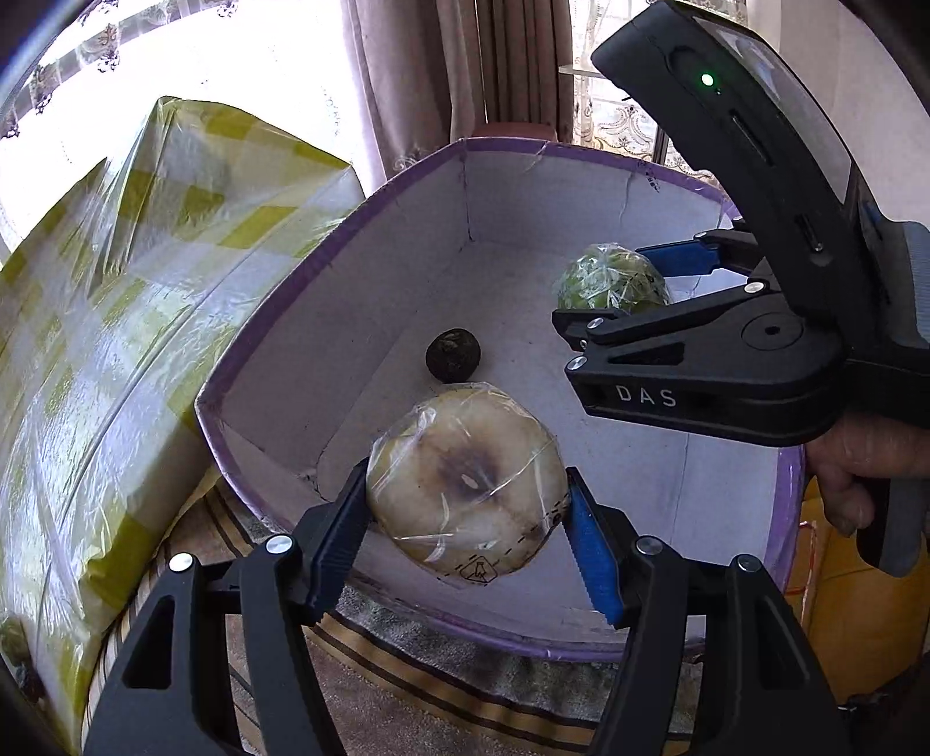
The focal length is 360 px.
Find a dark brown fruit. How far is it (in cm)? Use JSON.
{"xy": [453, 355], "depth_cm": 24.5}
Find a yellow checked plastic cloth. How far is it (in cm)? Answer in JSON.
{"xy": [175, 279], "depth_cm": 20.4}
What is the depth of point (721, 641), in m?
0.05
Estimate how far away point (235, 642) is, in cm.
8.1
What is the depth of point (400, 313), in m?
0.28
